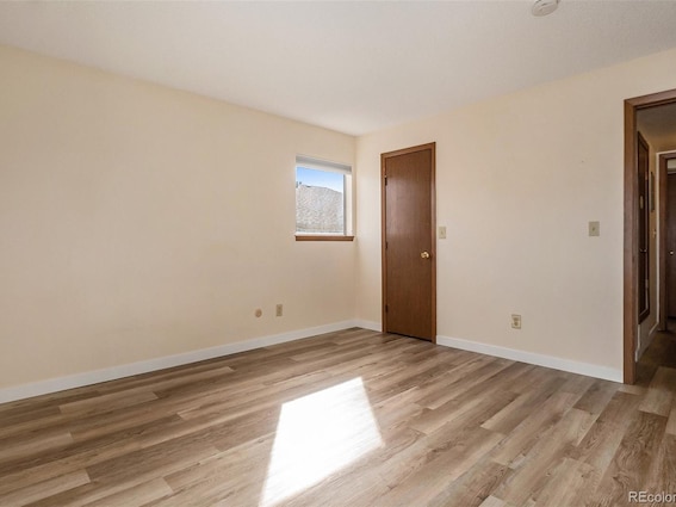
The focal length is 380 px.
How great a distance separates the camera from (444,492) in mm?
1619

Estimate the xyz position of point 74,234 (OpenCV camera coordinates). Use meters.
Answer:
(-1.93, -0.14, 2.71)

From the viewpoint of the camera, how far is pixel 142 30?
91.0 inches

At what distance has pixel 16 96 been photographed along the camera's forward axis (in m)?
2.48

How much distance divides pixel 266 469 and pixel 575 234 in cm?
288

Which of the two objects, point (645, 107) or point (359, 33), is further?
point (645, 107)

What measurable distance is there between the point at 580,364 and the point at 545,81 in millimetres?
2323

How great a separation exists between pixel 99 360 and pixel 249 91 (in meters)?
2.52

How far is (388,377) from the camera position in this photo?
2999mm

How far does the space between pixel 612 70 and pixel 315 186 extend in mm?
2886

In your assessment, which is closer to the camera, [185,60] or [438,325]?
[185,60]

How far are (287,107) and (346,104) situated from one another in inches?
22.9

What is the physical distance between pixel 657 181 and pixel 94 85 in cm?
611

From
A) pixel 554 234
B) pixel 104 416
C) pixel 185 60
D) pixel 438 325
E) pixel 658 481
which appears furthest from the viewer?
pixel 438 325

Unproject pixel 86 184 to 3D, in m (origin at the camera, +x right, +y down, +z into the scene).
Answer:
(-1.87, -0.51, 2.75)

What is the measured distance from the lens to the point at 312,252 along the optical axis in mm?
4332

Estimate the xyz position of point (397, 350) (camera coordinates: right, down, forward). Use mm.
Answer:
(585, 958, 3786)

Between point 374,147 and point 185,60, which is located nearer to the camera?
point 185,60

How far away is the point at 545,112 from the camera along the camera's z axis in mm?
3265

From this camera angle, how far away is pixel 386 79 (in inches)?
121

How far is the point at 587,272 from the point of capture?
308cm

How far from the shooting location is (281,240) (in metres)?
4.03

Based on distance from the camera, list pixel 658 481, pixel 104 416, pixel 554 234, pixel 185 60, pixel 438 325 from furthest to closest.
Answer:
pixel 438 325
pixel 554 234
pixel 185 60
pixel 104 416
pixel 658 481
